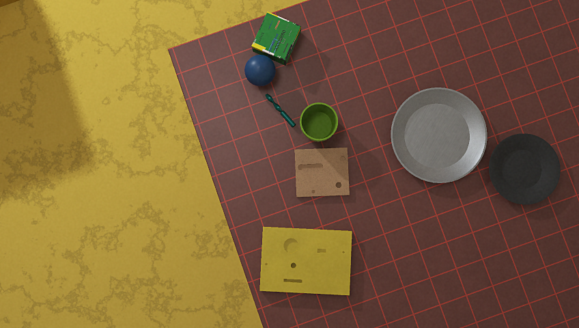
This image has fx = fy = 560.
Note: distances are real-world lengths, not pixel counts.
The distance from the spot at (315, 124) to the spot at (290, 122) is 5.6 centimetres.
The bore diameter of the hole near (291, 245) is 3.1 centimetres.
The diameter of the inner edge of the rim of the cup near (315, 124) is 7.3 centimetres.
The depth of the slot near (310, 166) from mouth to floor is 0.5 centimetres.
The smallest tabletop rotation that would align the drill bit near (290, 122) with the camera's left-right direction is 49 deg.
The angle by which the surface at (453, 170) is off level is 27 deg.
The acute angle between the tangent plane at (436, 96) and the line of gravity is 62 deg.
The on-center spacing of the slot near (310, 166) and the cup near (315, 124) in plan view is 9.3 centimetres.
